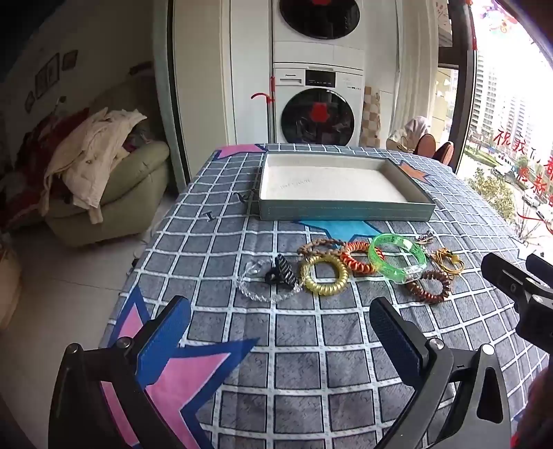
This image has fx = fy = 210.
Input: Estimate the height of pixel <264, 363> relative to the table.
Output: Approx. 0.0cm
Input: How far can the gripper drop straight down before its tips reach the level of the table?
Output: Approx. 7.1cm
